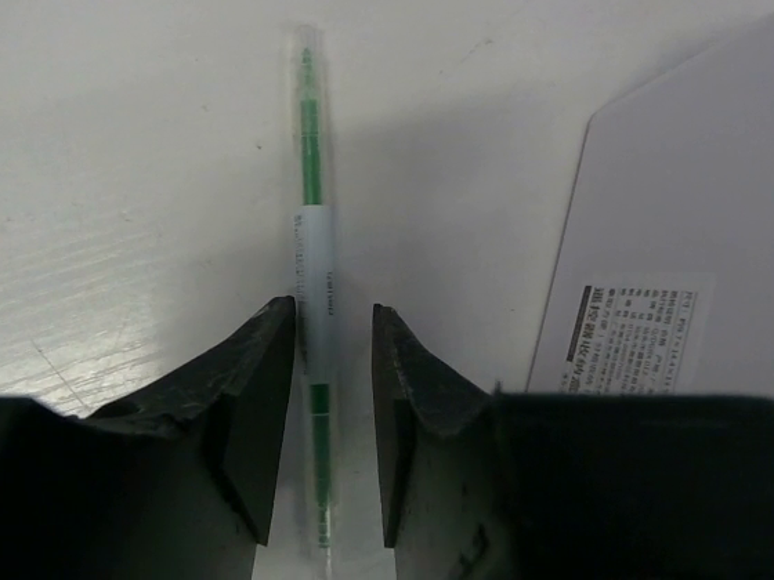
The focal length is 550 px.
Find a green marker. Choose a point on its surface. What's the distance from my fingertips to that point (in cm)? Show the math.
Where the fingertips would meet: at (328, 314), depth ≈ 14.9 cm
Green marker: at (315, 282), depth ≈ 14.5 cm
Ahead = object depth - fingertip depth = 14.5 - 14.9 = -0.4 cm
Right of the fingertips ≈ -0.3 cm
Down from the fingertips ≈ -0.9 cm
Distance = sqrt(ahead^2 + right^2 + down^2) = sqrt((-0.4)^2 + (-0.3)^2 + (-0.9)^2) = 1.0 cm
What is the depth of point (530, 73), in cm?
16.8
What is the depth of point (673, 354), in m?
0.108
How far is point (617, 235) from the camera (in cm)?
13.7
